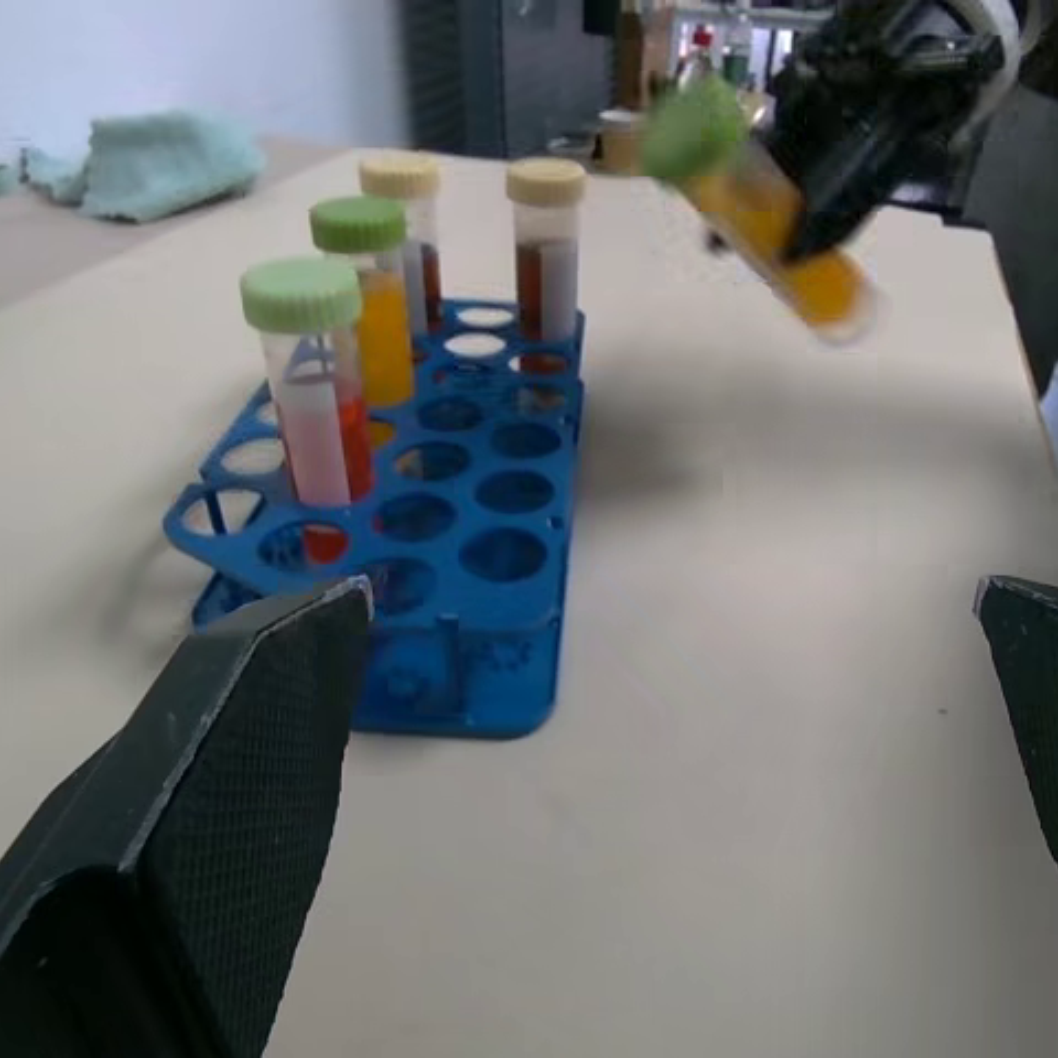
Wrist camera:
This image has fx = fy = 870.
Measured from the camera, the closer of the pale yellow cap at (538, 181) and the green cap at (303, 296) is the green cap.
For the green cap at (303, 296), the width is 3.2cm.
